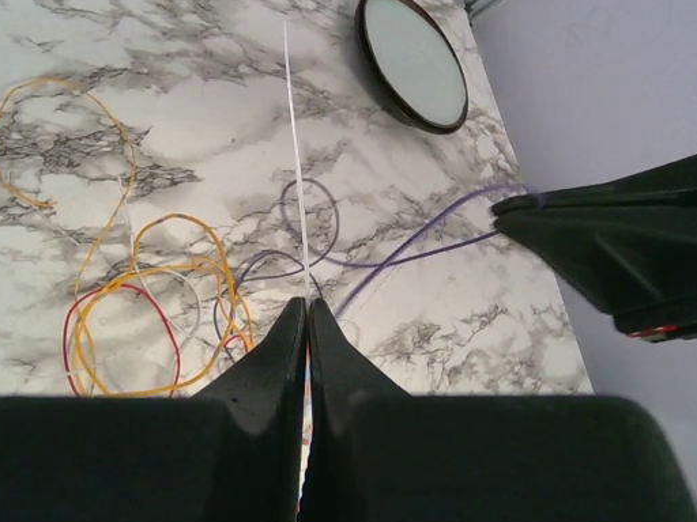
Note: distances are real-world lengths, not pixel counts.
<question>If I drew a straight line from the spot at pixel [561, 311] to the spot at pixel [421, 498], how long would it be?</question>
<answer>Around 82 cm.</answer>
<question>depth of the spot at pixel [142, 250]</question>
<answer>Around 38 cm.</answer>
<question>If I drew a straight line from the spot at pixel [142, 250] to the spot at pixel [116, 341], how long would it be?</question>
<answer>Around 7 cm.</answer>
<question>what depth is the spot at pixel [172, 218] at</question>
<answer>Around 41 cm.</answer>
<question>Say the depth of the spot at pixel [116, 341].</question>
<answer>Around 35 cm.</answer>
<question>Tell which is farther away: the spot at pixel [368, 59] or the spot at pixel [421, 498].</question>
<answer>The spot at pixel [368, 59].</answer>
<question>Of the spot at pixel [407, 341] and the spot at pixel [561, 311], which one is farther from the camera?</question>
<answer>The spot at pixel [561, 311].</answer>
